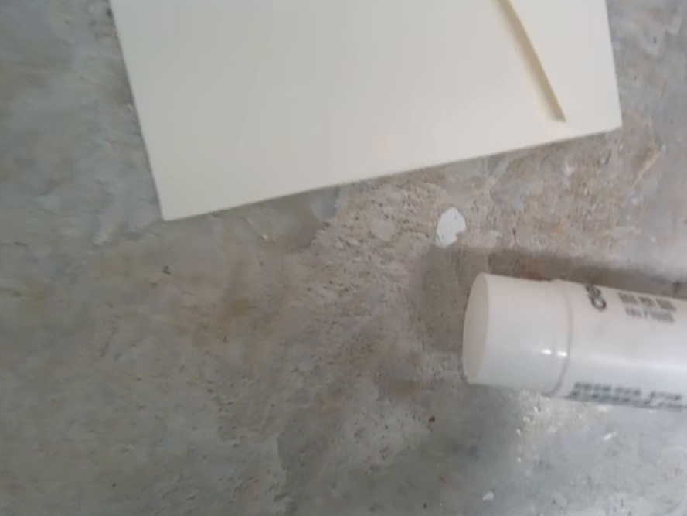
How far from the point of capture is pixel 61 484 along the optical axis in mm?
138

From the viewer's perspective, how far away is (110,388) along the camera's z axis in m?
0.135

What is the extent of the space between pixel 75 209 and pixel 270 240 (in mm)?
42

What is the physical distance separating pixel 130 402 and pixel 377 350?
58 mm

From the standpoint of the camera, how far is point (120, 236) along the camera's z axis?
13.1 cm

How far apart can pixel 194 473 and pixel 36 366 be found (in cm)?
4.2

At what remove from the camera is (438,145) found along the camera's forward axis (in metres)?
0.123

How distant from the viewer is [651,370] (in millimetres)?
103

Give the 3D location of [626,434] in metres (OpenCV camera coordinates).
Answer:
(0.076, 0.045, 0.128)

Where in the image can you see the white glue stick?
(661, 353)

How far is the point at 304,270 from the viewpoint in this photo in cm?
12.9

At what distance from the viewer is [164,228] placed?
0.426 ft

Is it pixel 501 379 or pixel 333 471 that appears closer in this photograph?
pixel 501 379

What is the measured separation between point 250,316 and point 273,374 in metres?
0.014

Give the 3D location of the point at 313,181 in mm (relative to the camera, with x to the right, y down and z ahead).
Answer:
(-6, -17, 126)

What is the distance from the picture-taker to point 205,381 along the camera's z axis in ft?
0.436
